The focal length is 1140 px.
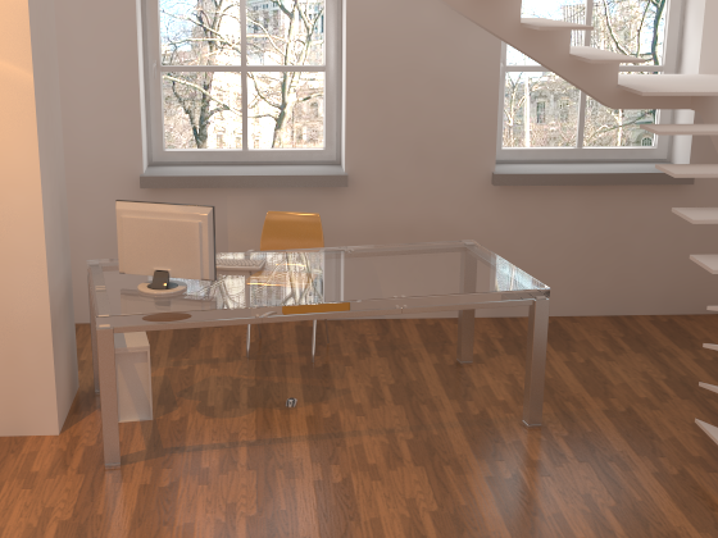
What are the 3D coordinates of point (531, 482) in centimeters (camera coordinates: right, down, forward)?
(80, 99, 525)

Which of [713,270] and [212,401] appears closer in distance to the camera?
[713,270]

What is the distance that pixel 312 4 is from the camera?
9.21 meters

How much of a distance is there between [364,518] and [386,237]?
3001 mm

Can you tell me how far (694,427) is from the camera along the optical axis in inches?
234

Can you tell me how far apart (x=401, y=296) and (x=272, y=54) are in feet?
14.0

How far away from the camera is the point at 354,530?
188 inches

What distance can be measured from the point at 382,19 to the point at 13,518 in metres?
3.93

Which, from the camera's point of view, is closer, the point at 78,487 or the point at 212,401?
the point at 78,487

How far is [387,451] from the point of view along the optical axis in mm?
5571

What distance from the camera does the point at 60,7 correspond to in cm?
703

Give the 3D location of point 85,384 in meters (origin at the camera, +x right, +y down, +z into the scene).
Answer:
(-1.56, 0.66, 6.42)

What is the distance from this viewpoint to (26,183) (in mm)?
5380

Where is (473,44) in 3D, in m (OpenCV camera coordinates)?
(0.73, -1.43, 7.32)

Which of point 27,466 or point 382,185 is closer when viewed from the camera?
point 27,466

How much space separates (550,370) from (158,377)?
231cm

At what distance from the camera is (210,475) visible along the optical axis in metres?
5.27

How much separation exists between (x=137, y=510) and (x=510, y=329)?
3.34 m

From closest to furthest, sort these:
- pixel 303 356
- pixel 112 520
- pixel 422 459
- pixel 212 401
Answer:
pixel 112 520 → pixel 422 459 → pixel 212 401 → pixel 303 356

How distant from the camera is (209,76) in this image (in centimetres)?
928

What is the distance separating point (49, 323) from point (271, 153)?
8.42 ft

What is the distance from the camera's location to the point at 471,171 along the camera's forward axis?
296 inches

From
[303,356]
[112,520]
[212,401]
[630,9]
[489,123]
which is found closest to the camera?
[112,520]
